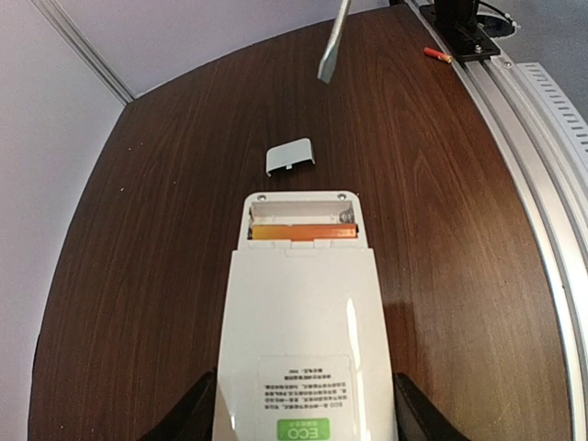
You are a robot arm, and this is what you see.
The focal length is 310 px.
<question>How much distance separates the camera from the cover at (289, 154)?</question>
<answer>0.340 metres</answer>
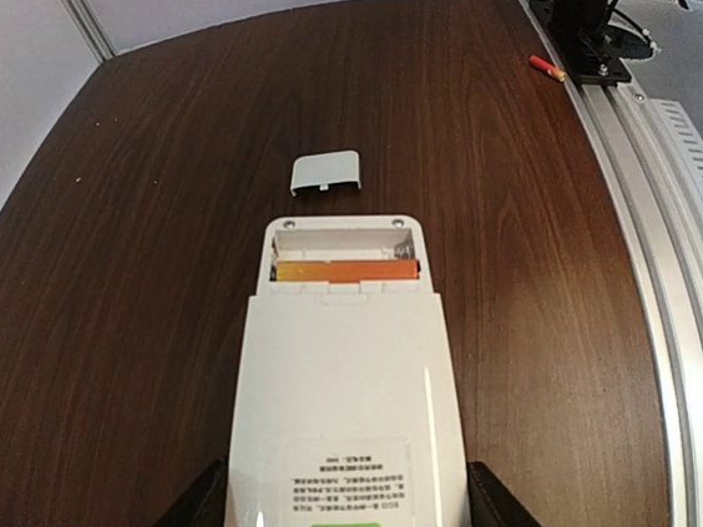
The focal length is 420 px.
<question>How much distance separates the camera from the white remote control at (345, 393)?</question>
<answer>0.096 metres</answer>
